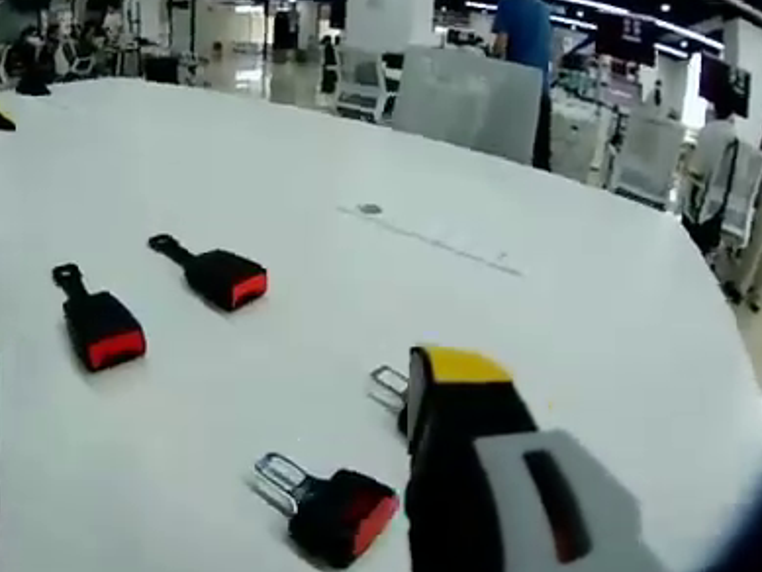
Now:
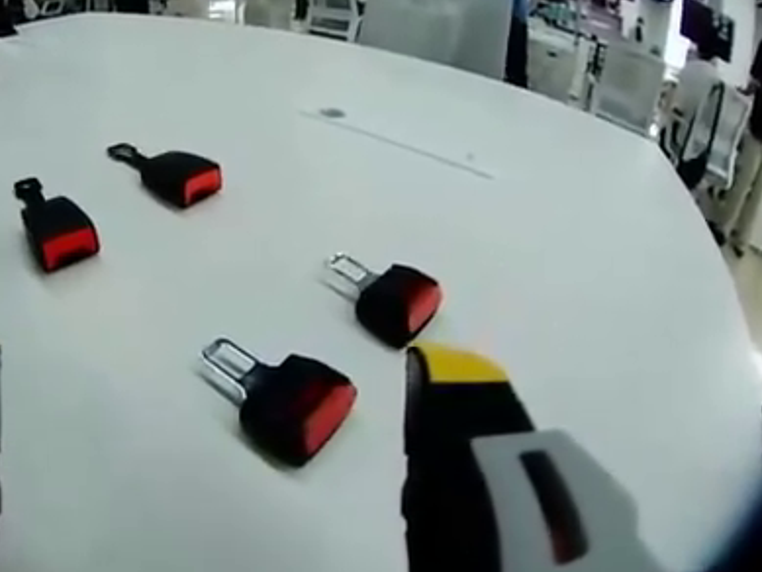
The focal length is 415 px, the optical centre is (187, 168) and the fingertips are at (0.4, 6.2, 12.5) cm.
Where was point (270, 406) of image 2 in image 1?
[319, 517]
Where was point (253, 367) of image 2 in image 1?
[304, 480]
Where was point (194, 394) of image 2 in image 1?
[246, 506]
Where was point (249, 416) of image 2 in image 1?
[298, 526]
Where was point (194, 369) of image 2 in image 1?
[247, 481]
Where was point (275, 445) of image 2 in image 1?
[322, 551]
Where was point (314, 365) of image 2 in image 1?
[362, 479]
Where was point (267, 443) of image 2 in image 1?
[315, 550]
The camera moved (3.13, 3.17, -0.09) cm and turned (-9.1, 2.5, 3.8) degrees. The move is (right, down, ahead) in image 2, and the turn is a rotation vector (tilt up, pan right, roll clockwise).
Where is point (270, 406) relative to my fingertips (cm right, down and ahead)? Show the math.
Match in image 1: (319, 517)
Lens distortion: too large to triangulate
Depth by eye ~ 16.7 cm
Right of the camera ~ 3.8 cm
Down from the camera ~ 11.1 cm
From the fingertips = (right, down, depth) - fingertips = (3.8, 11.1, 16.7) - (0.4, 6.2, 12.5) = (3.4, 4.9, 4.2) cm
Between the fingers? no
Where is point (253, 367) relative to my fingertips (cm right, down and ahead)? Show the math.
Match in image 1: (304, 480)
Lens distortion: too large to triangulate
Depth by eye ~ 20.5 cm
Right of the camera ~ 3.6 cm
Down from the camera ~ 10.8 cm
From the fingertips = (right, down, depth) - fingertips = (3.6, 10.8, 20.5) - (0.4, 6.2, 12.5) = (3.2, 4.6, 8.0) cm
Between the fingers? no
